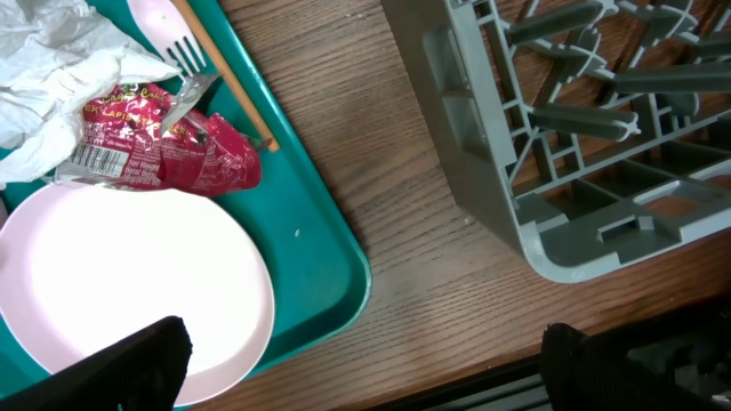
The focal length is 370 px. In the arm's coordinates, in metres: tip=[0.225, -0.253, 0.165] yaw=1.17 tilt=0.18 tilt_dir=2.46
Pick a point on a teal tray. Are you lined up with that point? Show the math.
Teal tray: pixel (326, 233)
Where the gripper would land: (352, 185)
Error right in the image ≈ -0.019 m
Error up in the image ≈ -0.035 m
Image right, in the arm's axes = (cos(yaw), sin(yaw)) = (cos(1.17), sin(1.17)) = (0.390, 0.921)
Image up, in the arm's axes = (-sin(yaw), cos(yaw)) = (-0.921, 0.390)
Move = error right × image right + error up × image up = -0.019 × (0.390, 0.921) + (-0.035) × (-0.921, 0.390) = (0.025, -0.031) m
Target = tip + move = (0.225, -0.253) + (0.025, -0.031) = (0.250, -0.284) m
Distance to move = √(0.025² + (-0.031)²) = 0.040 m
Lined up (within 0.02 m)? 0.040 ≥ 0.02, so no
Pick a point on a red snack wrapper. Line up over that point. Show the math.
Red snack wrapper: pixel (160, 144)
Where the gripper would land: (352, 185)
Error right in the image ≈ -0.120 m
Error up in the image ≈ 0.030 m
Image right, in the arm's axes = (cos(yaw), sin(yaw)) = (cos(1.17), sin(1.17)) = (0.390, 0.921)
Image up, in the arm's axes = (-sin(yaw), cos(yaw)) = (-0.921, 0.390)
Move = error right × image right + error up × image up = -0.120 × (0.390, 0.921) + 0.030 × (-0.921, 0.390) = (-0.074, -0.099) m
Target = tip + move = (0.225, -0.253) + (-0.074, -0.099) = (0.151, -0.352) m
Distance to move = √((-0.074)² + (-0.099)²) = 0.124 m
Lined up already (within 0.02 m)? 0.124 ≥ 0.02, so no
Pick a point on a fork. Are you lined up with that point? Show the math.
Fork: pixel (171, 33)
Where the gripper would land: (352, 185)
Error right in the image ≈ -0.108 m
Error up in the image ≈ 0.096 m
Image right, in the arm's axes = (cos(yaw), sin(yaw)) = (cos(1.17), sin(1.17)) = (0.390, 0.921)
Image up, in the arm's axes = (-sin(yaw), cos(yaw)) = (-0.921, 0.390)
Move = error right × image right + error up × image up = -0.108 × (0.390, 0.921) + 0.096 × (-0.921, 0.390) = (-0.131, -0.062) m
Target = tip + move = (0.225, -0.253) + (-0.131, -0.062) = (0.094, -0.315) m
Distance to move = √((-0.131)² + (-0.062)²) = 0.145 m
Lined up (within 0.02 m)? 0.145 ≥ 0.02, so no
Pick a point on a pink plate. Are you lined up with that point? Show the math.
Pink plate: pixel (126, 284)
Where the gripper would land: (352, 185)
Error right in the image ≈ -0.167 m
Error up in the image ≈ -0.075 m
Image right, in the arm's axes = (cos(yaw), sin(yaw)) = (cos(1.17), sin(1.17)) = (0.390, 0.921)
Image up, in the arm's axes = (-sin(yaw), cos(yaw)) = (-0.921, 0.390)
Move = error right × image right + error up × image up = -0.167 × (0.390, 0.921) + (-0.075) × (-0.921, 0.390) = (0.004, -0.183) m
Target = tip + move = (0.225, -0.253) + (0.004, -0.183) = (0.229, -0.436) m
Distance to move = √(0.004² + (-0.183)²) = 0.183 m
Lined up (within 0.02 m)? 0.183 ≥ 0.02, so no
